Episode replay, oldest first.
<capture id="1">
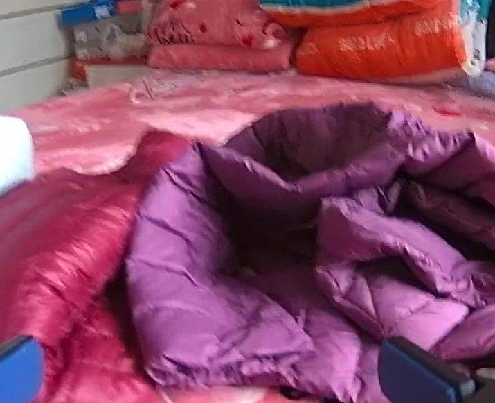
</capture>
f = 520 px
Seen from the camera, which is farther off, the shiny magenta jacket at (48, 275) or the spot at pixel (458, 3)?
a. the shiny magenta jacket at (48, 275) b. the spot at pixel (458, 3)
b

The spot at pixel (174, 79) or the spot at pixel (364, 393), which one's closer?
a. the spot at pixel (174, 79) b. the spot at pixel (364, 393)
b

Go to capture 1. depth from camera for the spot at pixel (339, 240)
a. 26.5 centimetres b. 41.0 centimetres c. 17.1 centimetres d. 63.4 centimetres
b

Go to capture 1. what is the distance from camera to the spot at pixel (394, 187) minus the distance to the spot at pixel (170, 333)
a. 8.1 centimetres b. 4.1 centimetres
a

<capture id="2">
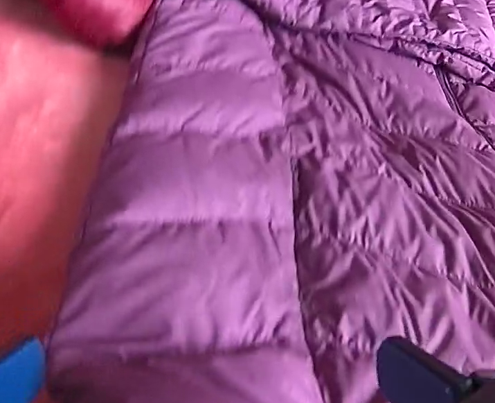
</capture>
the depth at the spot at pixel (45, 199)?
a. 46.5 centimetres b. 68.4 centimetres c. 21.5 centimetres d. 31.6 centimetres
c

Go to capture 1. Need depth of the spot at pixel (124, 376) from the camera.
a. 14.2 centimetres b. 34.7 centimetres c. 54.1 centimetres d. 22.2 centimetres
b

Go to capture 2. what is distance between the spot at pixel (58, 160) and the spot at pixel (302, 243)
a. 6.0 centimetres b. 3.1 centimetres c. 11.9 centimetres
c

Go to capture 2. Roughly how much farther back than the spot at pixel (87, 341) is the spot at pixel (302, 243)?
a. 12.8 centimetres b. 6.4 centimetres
b

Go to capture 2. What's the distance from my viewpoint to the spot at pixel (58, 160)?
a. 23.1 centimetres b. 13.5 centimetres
a

